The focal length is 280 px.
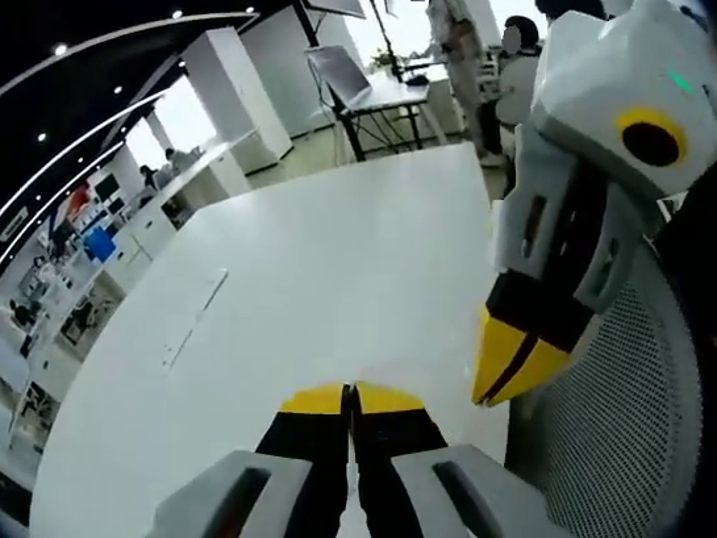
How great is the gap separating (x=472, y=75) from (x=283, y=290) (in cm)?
201.6

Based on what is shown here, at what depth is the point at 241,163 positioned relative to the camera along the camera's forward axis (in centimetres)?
398.2

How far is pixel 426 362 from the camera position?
1.014ft

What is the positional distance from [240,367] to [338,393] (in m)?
0.363

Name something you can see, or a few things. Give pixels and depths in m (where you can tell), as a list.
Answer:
- large white table [283, 305]: 0.466 m
- desk [375, 88]

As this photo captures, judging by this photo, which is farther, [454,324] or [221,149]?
[221,149]

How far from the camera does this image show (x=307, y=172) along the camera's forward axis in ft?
10.604

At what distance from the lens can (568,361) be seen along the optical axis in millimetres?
100

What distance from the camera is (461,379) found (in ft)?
0.910

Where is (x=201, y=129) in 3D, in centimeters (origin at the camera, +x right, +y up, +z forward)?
(-287.2, 254.8, 407.9)

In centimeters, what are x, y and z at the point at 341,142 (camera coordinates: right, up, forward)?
(-23.3, 181.4, 372.5)

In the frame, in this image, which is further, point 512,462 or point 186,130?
point 186,130

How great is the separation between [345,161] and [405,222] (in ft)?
9.340

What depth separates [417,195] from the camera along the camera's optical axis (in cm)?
56.8

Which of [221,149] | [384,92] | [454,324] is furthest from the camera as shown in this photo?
[221,149]

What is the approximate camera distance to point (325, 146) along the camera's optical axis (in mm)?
3820

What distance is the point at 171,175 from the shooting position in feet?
10.777

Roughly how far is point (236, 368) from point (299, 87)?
4.907m
